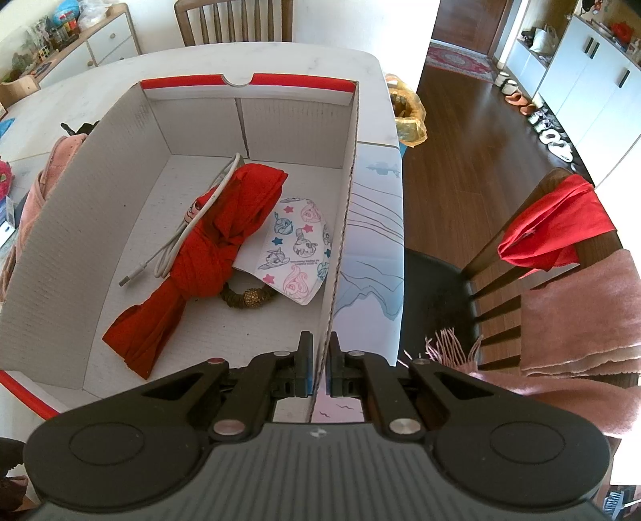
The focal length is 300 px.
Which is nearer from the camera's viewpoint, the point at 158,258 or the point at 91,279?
the point at 91,279

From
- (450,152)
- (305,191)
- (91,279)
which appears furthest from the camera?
(450,152)

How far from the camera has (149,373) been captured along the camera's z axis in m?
0.20

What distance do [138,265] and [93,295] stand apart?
0.175 feet

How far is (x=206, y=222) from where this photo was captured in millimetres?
209

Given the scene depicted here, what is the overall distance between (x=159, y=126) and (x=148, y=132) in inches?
0.72

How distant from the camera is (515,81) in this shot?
5.895 feet

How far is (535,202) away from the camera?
369 millimetres

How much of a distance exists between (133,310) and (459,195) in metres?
1.38

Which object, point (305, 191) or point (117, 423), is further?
point (305, 191)

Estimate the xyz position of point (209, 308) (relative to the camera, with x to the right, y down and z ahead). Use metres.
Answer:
(-0.089, 0.033, 0.234)

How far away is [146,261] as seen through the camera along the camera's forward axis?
9.78 inches

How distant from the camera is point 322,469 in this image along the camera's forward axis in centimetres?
4.5

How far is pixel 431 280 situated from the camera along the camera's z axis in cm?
62.0

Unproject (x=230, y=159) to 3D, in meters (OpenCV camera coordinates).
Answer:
(-0.091, -0.115, 0.291)

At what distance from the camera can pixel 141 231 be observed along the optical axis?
0.26 metres

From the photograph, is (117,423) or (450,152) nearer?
(117,423)

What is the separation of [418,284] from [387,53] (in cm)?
102.7

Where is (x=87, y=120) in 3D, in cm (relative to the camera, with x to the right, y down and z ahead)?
(-41.0, -26.3, 36.3)

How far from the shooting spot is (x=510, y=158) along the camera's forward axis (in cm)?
142.1

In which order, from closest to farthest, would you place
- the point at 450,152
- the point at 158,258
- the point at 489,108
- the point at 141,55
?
the point at 158,258
the point at 141,55
the point at 450,152
the point at 489,108

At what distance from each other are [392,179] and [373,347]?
17.5 centimetres

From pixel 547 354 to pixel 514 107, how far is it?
7.474 ft
